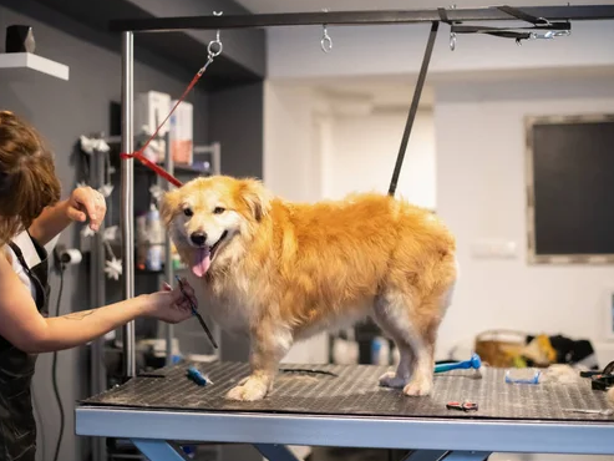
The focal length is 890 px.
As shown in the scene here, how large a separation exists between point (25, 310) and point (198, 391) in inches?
22.7

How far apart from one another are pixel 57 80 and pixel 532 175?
10.2ft

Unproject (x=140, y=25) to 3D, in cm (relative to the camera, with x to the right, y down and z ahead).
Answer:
(-45, -55, 238)

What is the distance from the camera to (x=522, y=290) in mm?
5547

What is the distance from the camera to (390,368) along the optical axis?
8.61ft

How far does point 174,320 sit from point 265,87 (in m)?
3.39

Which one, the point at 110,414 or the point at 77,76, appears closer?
the point at 110,414

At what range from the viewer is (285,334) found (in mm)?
2113

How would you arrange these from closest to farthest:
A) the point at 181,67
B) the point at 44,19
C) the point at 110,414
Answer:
the point at 110,414
the point at 44,19
the point at 181,67

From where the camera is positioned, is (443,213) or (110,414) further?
(443,213)

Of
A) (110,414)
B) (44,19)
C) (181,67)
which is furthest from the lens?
(181,67)

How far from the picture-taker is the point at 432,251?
220 centimetres

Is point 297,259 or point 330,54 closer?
point 297,259

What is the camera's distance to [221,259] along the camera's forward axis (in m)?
2.05

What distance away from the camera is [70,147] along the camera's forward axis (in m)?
3.68

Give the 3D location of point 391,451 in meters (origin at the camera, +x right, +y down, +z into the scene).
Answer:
(0.46, 1.19, 4.83)

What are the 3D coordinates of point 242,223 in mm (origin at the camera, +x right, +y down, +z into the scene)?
(-151, -16, 2071)

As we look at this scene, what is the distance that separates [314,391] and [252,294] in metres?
0.31

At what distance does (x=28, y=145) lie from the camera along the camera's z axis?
1728 mm

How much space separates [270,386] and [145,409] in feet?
1.10

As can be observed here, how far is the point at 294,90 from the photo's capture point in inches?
235

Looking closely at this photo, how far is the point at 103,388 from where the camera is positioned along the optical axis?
378cm

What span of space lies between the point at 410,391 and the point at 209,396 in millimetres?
479
